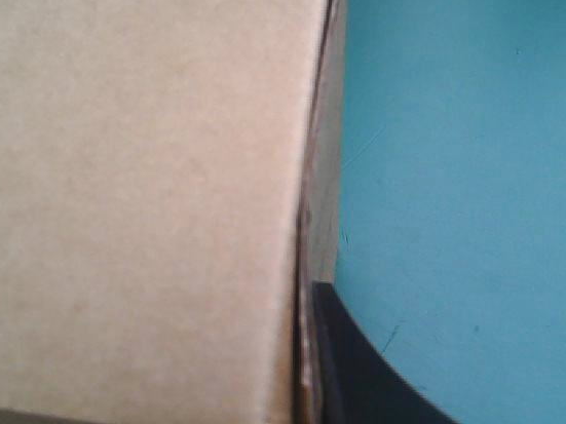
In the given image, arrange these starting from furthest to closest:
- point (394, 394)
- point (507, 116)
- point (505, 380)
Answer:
point (507, 116), point (505, 380), point (394, 394)

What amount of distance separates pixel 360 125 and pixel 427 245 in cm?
7.8

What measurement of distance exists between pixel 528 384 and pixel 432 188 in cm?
9.8

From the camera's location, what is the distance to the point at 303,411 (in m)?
0.077

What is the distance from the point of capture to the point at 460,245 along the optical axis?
0.815 feet

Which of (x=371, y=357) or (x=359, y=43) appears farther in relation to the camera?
(x=359, y=43)

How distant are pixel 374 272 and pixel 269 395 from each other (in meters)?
0.186

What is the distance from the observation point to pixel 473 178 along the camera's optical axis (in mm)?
261

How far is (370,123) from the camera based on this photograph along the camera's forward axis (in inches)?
11.14

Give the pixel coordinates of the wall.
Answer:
[135, 200]

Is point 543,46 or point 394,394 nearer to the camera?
point 394,394

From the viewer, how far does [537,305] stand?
9.15 inches

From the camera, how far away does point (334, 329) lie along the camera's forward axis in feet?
0.315

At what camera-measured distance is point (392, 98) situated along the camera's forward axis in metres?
0.287

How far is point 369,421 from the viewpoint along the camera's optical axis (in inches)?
2.71

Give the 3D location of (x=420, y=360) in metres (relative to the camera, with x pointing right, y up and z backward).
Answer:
(0.061, -0.066, -0.230)

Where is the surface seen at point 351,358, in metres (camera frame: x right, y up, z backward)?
(0.012, -0.025, -0.087)

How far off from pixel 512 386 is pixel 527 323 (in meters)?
0.028
